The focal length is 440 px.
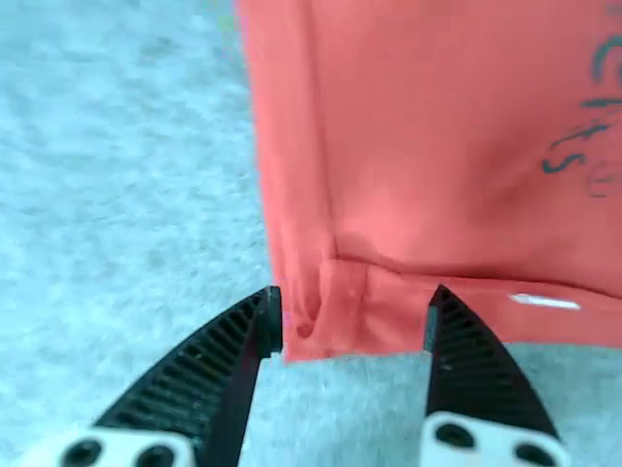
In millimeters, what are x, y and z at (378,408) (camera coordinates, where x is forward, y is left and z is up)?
(206, -37, -83)

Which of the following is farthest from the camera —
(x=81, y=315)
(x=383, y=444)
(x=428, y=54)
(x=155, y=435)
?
(x=383, y=444)

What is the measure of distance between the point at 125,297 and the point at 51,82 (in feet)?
0.26

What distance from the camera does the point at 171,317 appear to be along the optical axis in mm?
174

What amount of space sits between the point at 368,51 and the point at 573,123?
59 mm

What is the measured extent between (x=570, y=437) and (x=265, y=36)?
23.8 centimetres

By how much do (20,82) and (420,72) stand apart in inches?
4.36

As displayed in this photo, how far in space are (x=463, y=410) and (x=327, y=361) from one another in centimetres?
11.0

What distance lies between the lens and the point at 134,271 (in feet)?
0.53

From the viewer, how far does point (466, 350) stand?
0.10m

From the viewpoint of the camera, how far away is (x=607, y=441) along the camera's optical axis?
22.8 cm

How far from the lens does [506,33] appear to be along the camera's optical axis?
11.0cm

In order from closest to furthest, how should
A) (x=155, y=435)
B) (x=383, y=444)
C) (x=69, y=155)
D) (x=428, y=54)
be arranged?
1. (x=155, y=435)
2. (x=428, y=54)
3. (x=69, y=155)
4. (x=383, y=444)

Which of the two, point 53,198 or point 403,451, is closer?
point 53,198

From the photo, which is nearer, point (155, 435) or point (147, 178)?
point (155, 435)

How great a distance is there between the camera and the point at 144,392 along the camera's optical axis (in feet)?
0.29

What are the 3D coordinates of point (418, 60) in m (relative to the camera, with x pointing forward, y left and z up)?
(0.112, -0.030, 0.042)

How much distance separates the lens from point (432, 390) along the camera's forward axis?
87 mm

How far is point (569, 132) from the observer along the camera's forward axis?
0.12 m

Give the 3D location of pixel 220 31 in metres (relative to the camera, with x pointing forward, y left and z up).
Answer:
(0.121, 0.022, 0.053)

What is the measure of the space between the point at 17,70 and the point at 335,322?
4.92 inches

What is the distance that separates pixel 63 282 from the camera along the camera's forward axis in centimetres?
16.4

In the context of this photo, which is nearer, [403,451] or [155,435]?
[155,435]
